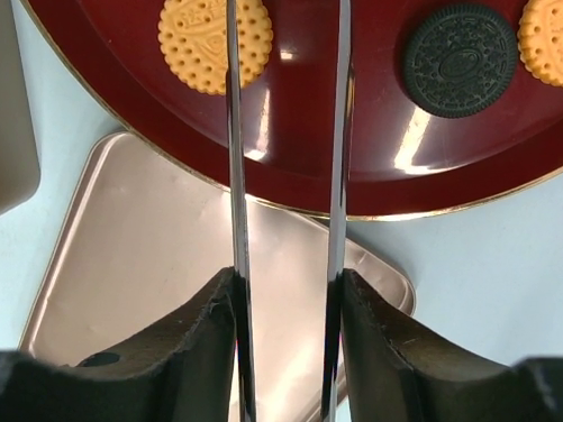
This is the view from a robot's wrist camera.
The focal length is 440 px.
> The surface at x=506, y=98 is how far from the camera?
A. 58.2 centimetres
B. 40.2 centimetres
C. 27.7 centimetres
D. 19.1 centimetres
D.
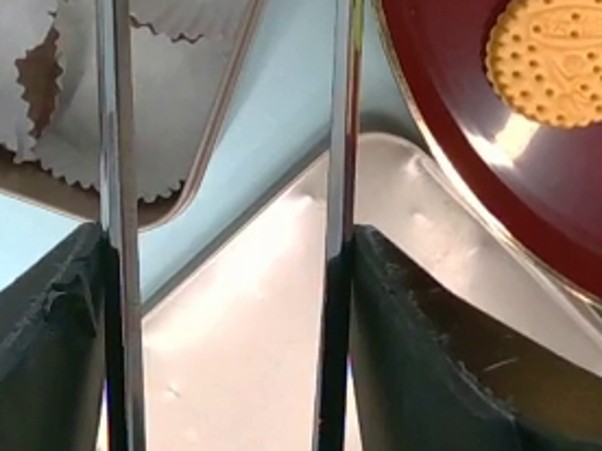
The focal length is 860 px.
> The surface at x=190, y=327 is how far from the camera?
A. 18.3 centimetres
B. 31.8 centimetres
B.
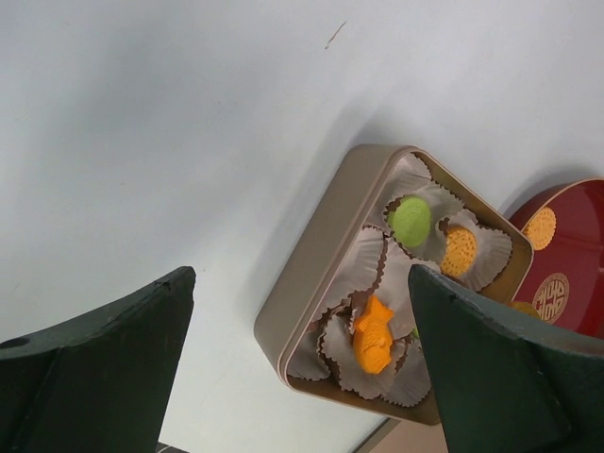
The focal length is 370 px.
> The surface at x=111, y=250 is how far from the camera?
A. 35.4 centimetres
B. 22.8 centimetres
B.
